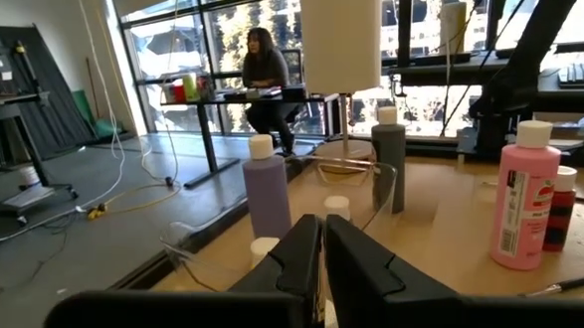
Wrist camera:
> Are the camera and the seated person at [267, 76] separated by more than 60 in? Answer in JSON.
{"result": true}
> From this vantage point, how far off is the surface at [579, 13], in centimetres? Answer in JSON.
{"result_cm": 252.2}
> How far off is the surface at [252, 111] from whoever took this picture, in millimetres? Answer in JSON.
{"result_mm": 3122}
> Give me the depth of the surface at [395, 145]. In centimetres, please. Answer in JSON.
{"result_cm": 47.2}
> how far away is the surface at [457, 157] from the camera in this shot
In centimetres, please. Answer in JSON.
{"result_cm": 70.0}
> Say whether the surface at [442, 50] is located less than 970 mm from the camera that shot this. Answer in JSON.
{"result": false}
